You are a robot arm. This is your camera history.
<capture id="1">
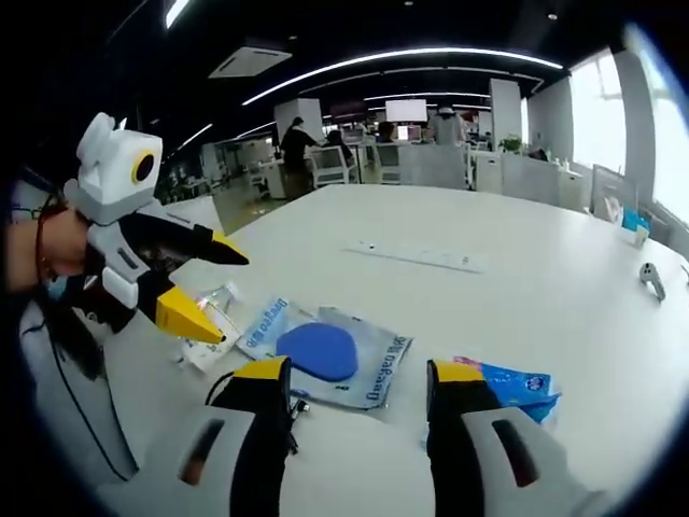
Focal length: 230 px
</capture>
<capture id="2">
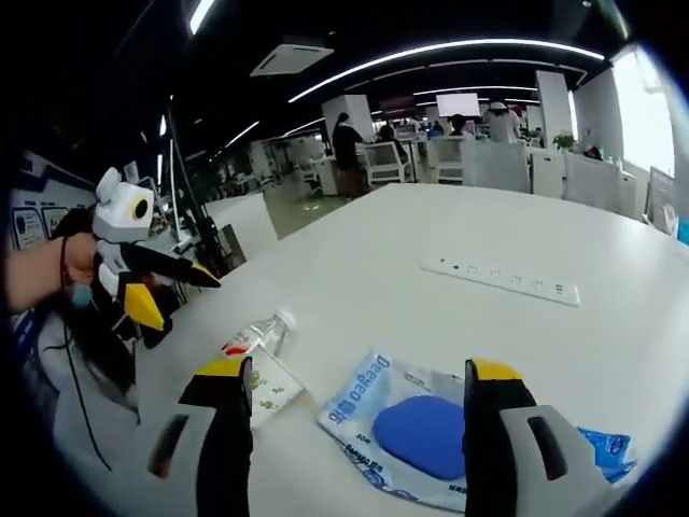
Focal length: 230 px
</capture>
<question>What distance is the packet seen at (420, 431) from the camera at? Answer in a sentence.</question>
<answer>The range from the camera to the packet seen at (420, 431) is 16 centimeters.</answer>
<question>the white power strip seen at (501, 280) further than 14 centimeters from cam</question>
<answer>yes</answer>
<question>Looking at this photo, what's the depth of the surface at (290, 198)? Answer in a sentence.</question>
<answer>The distance from the camera to the surface at (290, 198) is 495 centimeters.</answer>
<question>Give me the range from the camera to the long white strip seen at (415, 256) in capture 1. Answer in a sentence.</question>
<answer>The picture puts the long white strip seen at (415, 256) in capture 1 at a depth of 44 centimeters.</answer>
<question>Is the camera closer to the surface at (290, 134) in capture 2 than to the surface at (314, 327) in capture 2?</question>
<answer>no</answer>
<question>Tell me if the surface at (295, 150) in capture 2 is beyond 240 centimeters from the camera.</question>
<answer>yes</answer>
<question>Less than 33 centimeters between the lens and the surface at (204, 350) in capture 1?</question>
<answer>yes</answer>
